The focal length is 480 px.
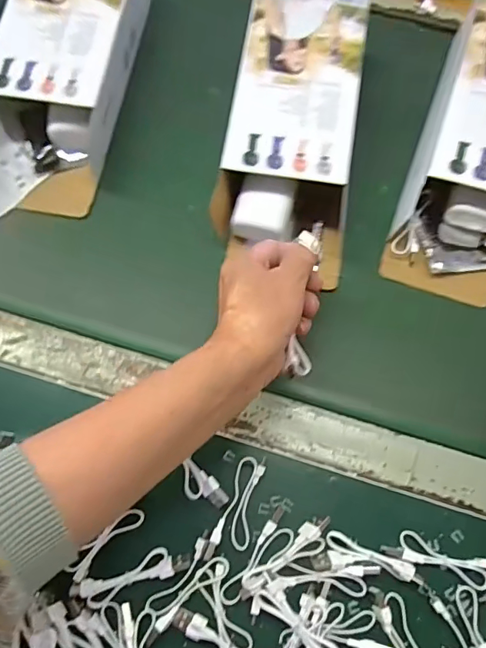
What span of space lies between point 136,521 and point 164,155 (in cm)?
33.1

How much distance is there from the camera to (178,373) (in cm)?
27.6

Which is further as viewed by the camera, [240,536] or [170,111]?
[170,111]

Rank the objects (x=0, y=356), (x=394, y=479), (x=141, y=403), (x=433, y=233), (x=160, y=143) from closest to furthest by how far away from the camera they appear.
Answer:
(x=141, y=403) → (x=394, y=479) → (x=0, y=356) → (x=433, y=233) → (x=160, y=143)

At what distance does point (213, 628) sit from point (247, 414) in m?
0.153

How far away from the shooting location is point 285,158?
0.400 meters

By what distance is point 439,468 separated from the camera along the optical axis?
13.58 inches

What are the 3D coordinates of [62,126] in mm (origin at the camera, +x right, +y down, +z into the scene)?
(-151, -160, 442)

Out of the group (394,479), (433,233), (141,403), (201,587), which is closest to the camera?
(141,403)

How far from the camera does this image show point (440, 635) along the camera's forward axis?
0.294 metres

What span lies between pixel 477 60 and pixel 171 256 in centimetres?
30.6

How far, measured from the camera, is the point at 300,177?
397 millimetres

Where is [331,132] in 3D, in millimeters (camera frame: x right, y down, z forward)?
(69, -145, 409)

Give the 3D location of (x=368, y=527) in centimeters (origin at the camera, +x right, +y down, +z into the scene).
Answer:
(9.0, 14.6, 32.2)

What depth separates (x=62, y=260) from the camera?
45.4cm

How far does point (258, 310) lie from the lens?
29.8cm

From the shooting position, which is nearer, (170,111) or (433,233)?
(433,233)

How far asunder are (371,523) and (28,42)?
0.474 m

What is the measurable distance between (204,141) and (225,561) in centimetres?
38.5

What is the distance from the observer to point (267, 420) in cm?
36.2

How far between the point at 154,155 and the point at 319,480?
32.9 centimetres

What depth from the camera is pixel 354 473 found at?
1.130 ft

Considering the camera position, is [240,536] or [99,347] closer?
[240,536]
